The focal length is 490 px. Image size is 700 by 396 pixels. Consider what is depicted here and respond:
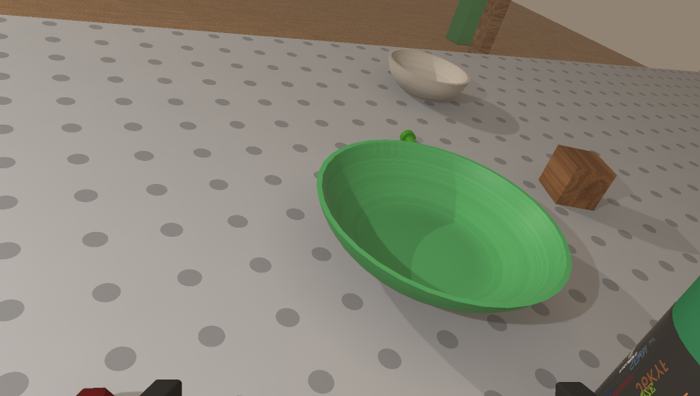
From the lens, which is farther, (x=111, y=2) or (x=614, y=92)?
(x=111, y=2)

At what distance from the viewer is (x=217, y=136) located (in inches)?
13.75

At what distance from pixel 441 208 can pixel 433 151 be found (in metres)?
0.04

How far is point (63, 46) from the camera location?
40.2cm

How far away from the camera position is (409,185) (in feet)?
1.11

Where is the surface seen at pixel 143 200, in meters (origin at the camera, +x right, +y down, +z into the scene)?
(-0.115, 0.002, 0.274)

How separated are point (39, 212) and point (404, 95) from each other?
1.169 feet

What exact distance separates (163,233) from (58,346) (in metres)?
0.08

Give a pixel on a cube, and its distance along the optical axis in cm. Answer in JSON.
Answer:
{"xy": [576, 177], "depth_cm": 38.4}

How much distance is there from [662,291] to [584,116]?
1.077 ft

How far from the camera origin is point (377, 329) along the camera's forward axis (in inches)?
9.50

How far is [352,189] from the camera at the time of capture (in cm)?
31.0

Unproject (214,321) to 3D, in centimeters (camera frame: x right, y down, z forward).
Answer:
(-6.1, 5.5, 22.1)

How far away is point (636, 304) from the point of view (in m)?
0.31

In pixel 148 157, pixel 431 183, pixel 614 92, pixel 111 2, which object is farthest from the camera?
pixel 111 2

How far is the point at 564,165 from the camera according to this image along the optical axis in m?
0.40

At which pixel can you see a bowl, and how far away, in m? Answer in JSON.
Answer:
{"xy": [442, 227], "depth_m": 0.321}

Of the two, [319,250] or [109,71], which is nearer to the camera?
[319,250]

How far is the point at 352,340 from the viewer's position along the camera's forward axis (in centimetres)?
23.2
